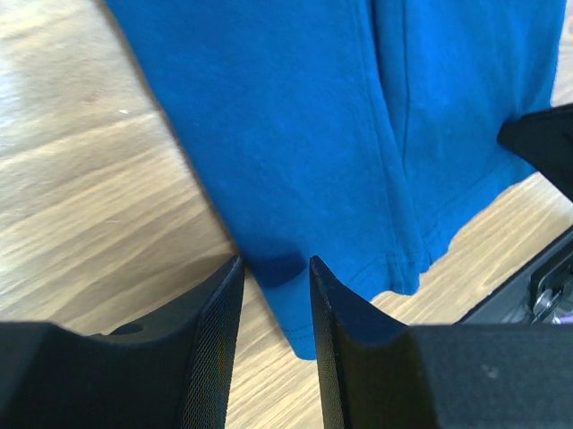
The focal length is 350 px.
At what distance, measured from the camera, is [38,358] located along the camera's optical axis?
0.03 metres

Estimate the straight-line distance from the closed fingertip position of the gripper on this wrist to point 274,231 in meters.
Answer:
0.01

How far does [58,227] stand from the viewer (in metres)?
0.11

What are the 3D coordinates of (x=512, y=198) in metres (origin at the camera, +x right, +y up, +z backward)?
(0.165, 0.015, -0.255)

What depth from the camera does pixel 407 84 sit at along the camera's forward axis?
157mm

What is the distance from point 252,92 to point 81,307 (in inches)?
3.90

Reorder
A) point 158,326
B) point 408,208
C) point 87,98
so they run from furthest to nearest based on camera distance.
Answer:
point 408,208 > point 87,98 > point 158,326

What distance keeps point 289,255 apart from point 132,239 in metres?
0.07

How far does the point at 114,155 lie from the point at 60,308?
0.190 feet

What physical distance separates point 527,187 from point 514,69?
0.11 m

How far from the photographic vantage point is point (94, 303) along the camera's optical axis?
0.13 meters

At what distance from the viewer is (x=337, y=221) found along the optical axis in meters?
0.17

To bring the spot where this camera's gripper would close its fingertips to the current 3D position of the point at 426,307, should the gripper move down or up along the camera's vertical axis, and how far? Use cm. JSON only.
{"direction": "down", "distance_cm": 4.4}

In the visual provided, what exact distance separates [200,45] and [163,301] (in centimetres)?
9.7

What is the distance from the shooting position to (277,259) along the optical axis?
0.519ft

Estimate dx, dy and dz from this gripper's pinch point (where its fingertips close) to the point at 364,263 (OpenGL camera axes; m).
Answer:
(0.047, -0.005, -0.039)

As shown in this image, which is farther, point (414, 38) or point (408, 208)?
point (408, 208)

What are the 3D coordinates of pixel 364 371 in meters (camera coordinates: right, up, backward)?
(0.010, -0.021, -0.048)

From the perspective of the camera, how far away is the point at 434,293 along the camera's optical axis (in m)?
0.25

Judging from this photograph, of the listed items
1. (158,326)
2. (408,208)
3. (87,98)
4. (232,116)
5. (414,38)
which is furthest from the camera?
(408,208)

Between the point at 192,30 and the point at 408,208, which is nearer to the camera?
the point at 192,30

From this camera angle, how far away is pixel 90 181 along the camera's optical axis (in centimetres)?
11.2

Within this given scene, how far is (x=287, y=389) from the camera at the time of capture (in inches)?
8.02

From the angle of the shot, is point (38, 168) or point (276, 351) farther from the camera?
point (276, 351)

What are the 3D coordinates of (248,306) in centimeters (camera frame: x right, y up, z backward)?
(-1.9, -4.1, -16.6)

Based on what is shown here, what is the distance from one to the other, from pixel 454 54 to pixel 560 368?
6.88 inches

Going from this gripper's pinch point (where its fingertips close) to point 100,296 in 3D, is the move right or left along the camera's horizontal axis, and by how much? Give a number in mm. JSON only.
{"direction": "left", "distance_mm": 62}
